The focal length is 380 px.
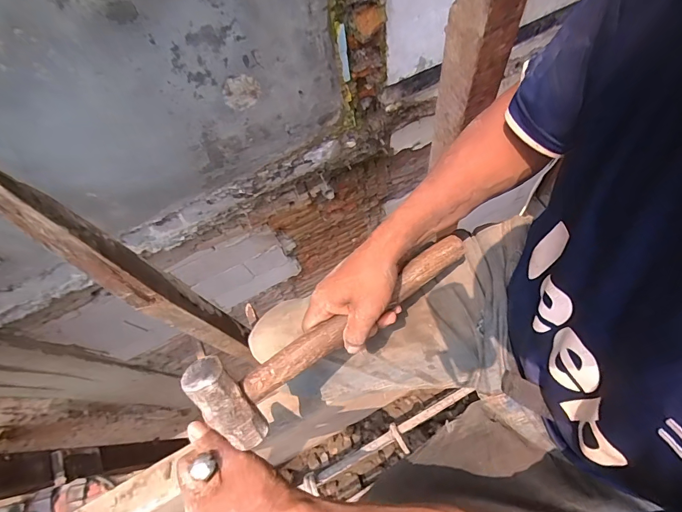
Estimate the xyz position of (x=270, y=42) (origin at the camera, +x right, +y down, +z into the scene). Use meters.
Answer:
(-0.179, -0.547, 0.999)

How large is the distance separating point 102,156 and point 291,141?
54.3 cm

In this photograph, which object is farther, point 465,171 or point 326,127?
point 326,127

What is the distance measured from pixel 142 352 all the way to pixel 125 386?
1.437ft

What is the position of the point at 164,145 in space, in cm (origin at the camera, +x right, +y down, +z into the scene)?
(-48.8, -30.8, 111.0)

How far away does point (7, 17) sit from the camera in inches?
29.53

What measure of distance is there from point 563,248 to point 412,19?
1052mm

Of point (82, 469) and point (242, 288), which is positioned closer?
point (82, 469)

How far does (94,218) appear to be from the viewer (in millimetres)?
1223

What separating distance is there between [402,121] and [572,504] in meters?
1.331

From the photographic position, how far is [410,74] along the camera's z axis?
1260 mm

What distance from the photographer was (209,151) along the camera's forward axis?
1.196m

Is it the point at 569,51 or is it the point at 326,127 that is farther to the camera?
the point at 326,127

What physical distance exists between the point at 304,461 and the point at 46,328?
54.05 inches

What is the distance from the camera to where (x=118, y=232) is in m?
1.314

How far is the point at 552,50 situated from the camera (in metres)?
0.304

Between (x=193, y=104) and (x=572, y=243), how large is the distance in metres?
1.047

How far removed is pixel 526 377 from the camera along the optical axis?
1.210 feet

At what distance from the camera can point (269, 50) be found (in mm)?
1018

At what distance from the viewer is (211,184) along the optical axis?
1.307 m

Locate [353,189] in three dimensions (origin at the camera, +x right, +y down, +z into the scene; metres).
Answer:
(0.062, -0.310, 1.795)

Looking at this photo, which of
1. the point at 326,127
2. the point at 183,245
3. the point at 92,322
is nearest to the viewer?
the point at 326,127

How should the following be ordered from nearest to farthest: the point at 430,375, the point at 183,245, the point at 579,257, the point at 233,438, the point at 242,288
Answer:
the point at 579,257 → the point at 233,438 → the point at 430,375 → the point at 183,245 → the point at 242,288
